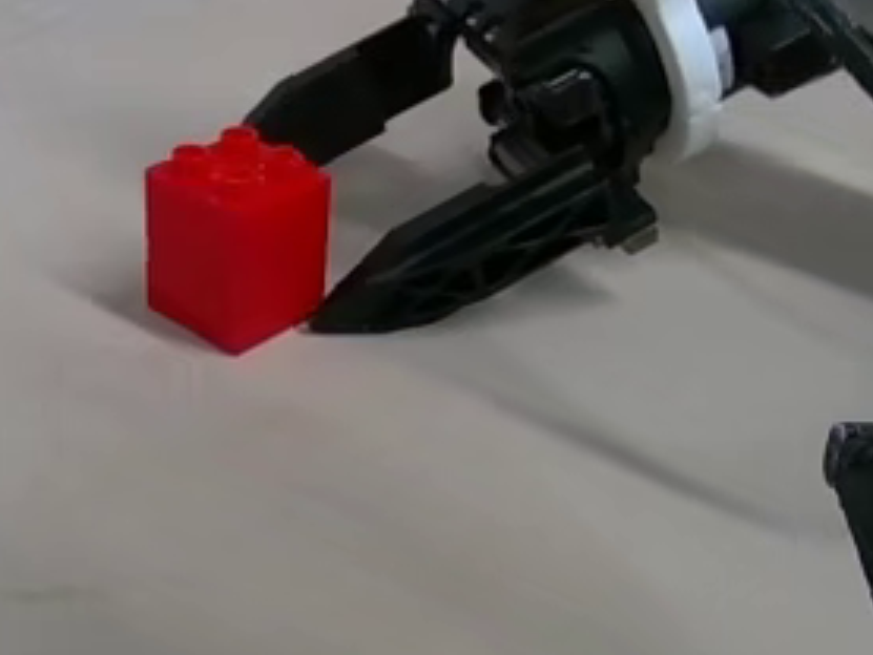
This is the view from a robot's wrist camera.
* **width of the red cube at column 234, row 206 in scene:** 43 mm.
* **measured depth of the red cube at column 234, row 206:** 283 mm.
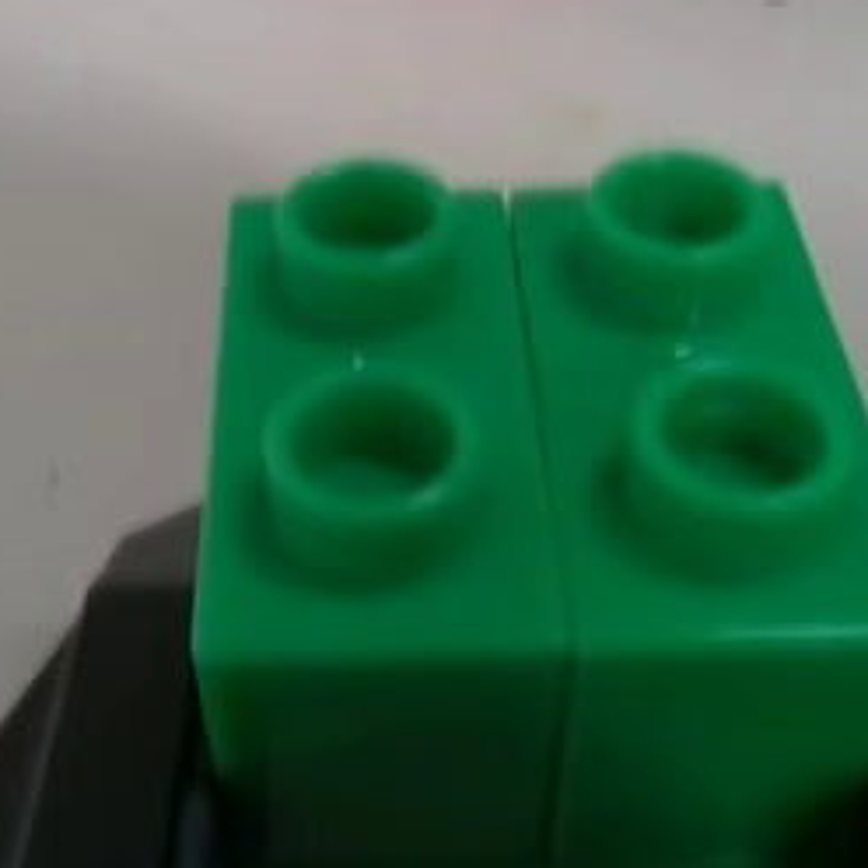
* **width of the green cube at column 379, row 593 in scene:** 17 mm.
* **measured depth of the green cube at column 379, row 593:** 65 mm.
